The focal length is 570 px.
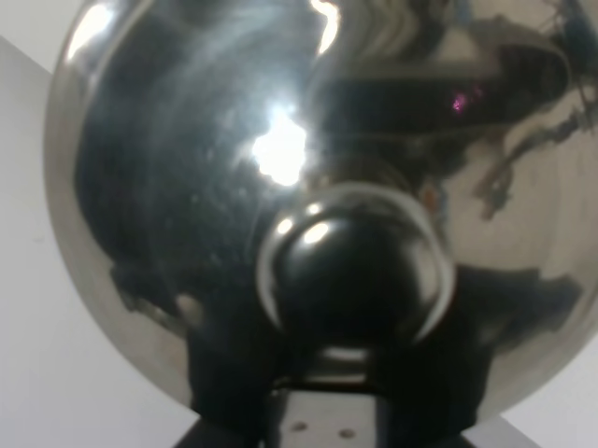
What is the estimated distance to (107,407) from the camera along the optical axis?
325 mm

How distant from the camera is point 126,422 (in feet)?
1.063

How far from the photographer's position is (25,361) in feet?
1.067

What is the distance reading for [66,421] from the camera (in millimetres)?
318

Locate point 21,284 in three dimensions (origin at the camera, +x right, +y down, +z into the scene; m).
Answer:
(-0.165, 0.037, 0.341)

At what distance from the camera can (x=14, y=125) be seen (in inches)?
15.08

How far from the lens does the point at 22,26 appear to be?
37.6 cm

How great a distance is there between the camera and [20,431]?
1.017 feet

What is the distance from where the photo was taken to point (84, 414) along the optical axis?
0.321 m

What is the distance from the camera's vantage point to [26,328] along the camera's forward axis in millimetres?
332

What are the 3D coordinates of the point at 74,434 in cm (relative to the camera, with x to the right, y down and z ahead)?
(-12.3, 11.7, 31.6)

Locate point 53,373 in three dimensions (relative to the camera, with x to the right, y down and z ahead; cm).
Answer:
(-13.9, 8.6, 32.6)
